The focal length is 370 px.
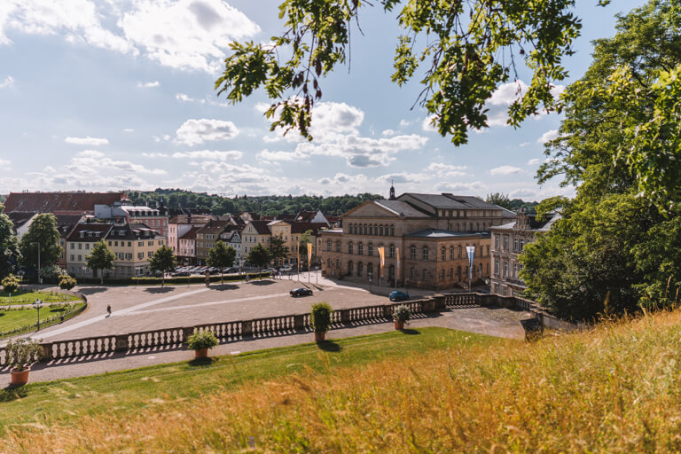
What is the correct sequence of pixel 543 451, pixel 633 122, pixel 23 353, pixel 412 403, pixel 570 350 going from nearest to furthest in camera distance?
1. pixel 543 451
2. pixel 412 403
3. pixel 570 350
4. pixel 633 122
5. pixel 23 353

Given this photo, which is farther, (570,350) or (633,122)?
(633,122)

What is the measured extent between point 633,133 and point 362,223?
57.3m

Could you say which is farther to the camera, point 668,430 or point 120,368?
point 120,368

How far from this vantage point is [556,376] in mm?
4789

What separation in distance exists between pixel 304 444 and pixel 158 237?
8230cm

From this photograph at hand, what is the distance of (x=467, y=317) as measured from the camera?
1015 inches

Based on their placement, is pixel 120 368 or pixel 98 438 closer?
pixel 98 438

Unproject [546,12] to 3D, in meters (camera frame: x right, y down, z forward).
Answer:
(3.63, -3.77, 6.57)

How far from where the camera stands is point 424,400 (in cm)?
425

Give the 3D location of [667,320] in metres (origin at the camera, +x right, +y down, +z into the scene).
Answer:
(6.93, 1.98, 7.91)

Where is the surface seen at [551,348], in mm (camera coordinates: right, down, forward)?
(3517, 2013, 6199)

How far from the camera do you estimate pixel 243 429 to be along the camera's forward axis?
3975mm

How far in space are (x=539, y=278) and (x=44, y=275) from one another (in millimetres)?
76358

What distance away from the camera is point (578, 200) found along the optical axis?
20.9m

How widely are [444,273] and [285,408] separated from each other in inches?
2130

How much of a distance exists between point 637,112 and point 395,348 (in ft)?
45.9

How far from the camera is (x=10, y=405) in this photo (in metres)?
12.9

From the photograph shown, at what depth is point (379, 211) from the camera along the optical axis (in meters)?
61.8

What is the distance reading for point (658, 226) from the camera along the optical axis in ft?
47.9

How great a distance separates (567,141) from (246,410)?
26032 millimetres

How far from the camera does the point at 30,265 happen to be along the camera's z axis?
71062mm

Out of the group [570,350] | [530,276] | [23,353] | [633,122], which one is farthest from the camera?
[530,276]
